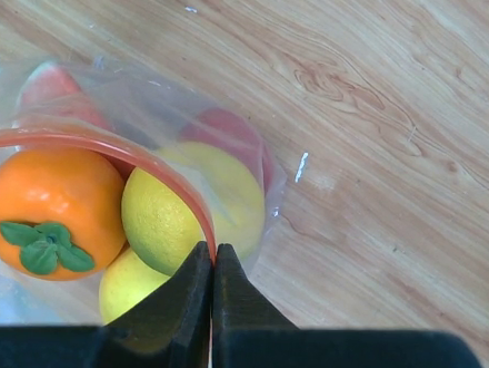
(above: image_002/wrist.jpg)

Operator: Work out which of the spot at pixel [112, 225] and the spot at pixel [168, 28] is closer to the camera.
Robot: spot at pixel [112, 225]
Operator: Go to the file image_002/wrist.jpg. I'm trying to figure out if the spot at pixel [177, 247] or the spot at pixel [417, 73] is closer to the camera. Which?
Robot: spot at pixel [177, 247]
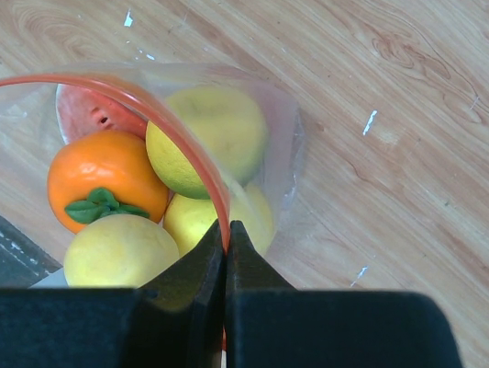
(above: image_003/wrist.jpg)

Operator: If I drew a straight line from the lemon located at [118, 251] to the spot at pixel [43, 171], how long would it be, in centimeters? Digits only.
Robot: 20.4
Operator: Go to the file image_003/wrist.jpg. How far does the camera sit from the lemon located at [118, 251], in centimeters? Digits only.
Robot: 19.0
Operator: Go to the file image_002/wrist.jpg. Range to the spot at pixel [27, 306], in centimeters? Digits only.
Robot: 32.4
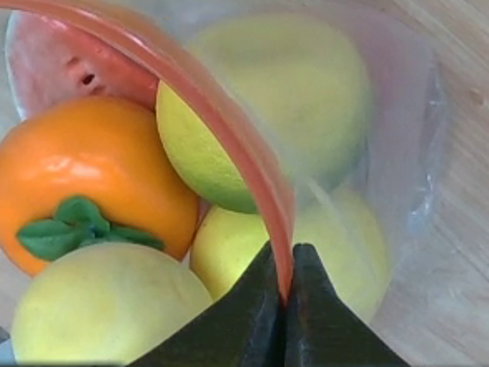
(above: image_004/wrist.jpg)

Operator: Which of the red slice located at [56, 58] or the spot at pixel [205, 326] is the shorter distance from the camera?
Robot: spot at pixel [205, 326]
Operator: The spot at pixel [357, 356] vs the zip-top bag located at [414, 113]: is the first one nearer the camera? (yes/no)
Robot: yes
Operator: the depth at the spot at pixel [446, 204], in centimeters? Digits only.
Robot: 33.3
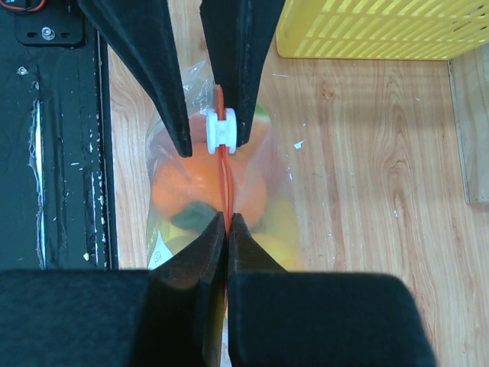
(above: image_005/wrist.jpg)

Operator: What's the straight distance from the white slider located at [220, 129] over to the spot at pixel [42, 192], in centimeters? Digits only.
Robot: 30.4
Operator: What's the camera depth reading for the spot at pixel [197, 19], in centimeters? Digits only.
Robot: 37.3
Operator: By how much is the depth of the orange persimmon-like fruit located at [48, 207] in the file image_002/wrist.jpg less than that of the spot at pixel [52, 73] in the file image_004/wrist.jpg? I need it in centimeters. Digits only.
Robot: 3.7
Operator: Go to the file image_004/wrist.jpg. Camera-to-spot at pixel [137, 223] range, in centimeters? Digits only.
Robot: 23.4
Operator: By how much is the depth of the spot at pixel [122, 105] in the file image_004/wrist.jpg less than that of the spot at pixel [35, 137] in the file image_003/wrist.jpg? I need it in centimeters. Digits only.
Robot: 9.7
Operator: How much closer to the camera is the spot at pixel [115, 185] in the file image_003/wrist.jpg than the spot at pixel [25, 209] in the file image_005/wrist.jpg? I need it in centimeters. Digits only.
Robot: 9.9
